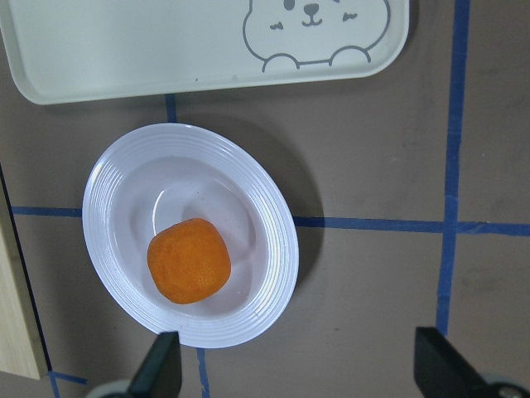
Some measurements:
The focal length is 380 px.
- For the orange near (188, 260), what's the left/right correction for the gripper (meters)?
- Close to 0.077 meters to the left.
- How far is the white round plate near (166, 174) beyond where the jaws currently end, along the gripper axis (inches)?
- 8.0 inches from the fingertips.
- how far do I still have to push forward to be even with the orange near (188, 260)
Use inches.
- The orange near (188, 260): 6.2 inches.
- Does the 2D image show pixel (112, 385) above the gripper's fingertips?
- Nope.
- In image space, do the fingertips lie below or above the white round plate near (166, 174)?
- The fingertips appear below the white round plate near (166, 174) in the camera image.
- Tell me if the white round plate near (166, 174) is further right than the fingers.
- nope
